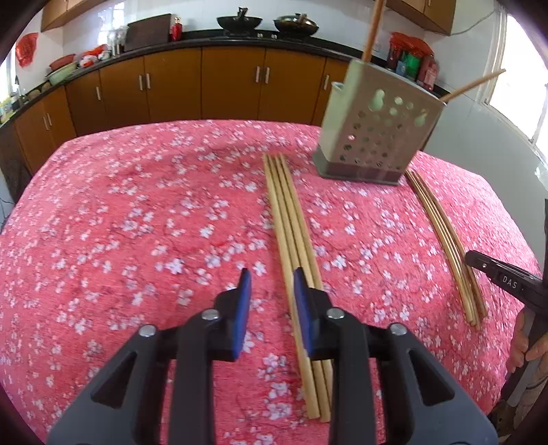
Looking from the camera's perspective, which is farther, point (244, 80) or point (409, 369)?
point (244, 80)

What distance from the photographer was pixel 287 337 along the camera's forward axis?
12.6 cm

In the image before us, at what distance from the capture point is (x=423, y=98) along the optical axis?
0.153m

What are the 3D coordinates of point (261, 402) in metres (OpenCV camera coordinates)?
(-0.007, 0.109, 0.094)

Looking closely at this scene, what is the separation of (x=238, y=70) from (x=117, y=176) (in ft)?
3.946

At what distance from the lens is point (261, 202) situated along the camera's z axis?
0.665 ft

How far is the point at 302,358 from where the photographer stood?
0.375 ft

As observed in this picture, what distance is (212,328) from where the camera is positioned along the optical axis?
7.0 cm

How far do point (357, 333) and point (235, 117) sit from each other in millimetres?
1460

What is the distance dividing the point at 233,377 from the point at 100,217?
0.189 m

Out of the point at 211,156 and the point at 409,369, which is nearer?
the point at 409,369

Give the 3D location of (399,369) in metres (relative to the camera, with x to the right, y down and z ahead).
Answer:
(0.040, 0.046, 0.045)

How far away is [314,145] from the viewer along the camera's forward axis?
288mm

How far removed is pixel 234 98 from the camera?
3.830 ft

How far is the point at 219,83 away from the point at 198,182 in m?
1.227

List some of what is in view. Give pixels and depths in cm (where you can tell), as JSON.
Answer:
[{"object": "black counter", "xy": [205, 35]}, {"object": "pink flowered cloth", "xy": [136, 212], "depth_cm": 17.0}]

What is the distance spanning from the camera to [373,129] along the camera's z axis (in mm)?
193
